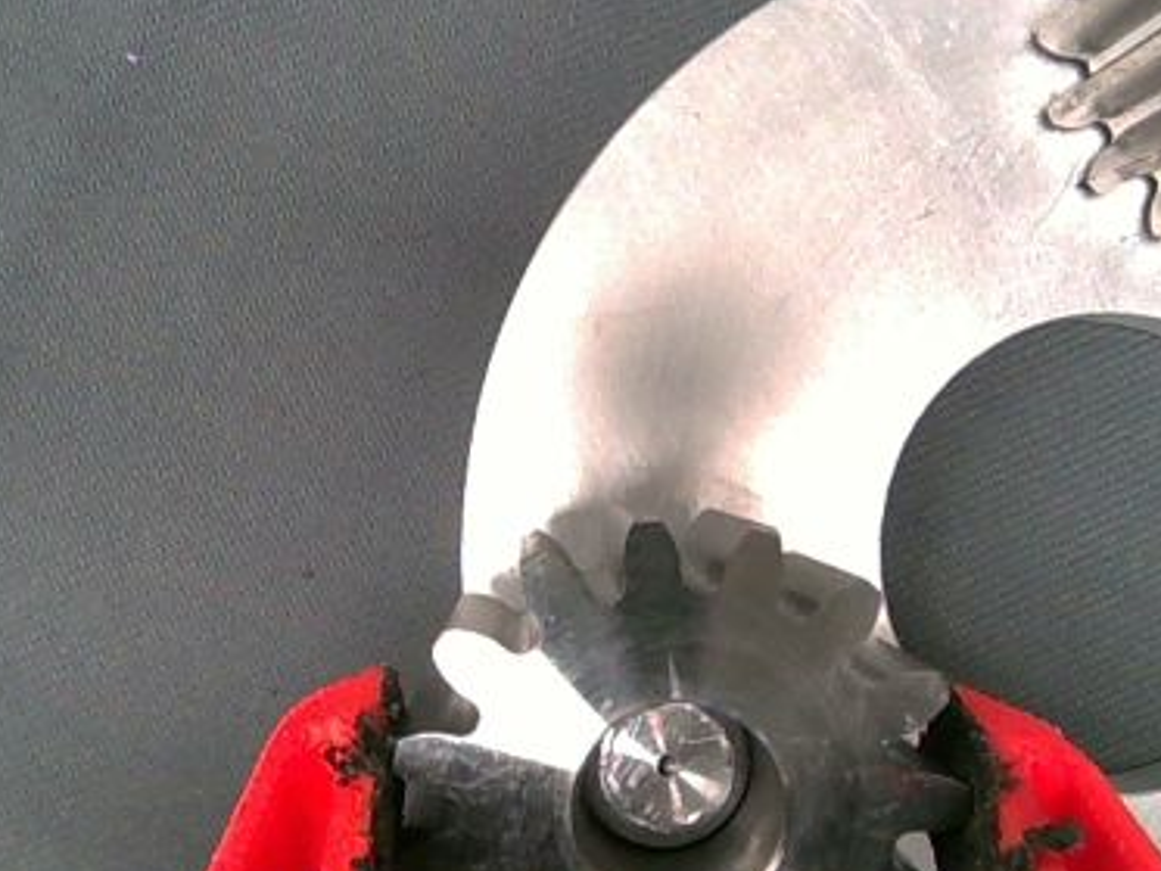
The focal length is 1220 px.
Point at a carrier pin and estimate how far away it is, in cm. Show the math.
Pixel: (658, 763)
Edge pixels: (597, 741), (736, 811)
Apparent size = √((736 - 597)² + (811 - 741)²) = 156 px
Real size ≈ 1.1 cm
Depth = focal length · real size / apparent size = 1220 · 1.1 / 156 = 8.6 cm
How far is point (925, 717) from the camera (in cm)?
8.8
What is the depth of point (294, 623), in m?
0.13
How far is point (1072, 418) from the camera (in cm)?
13.1
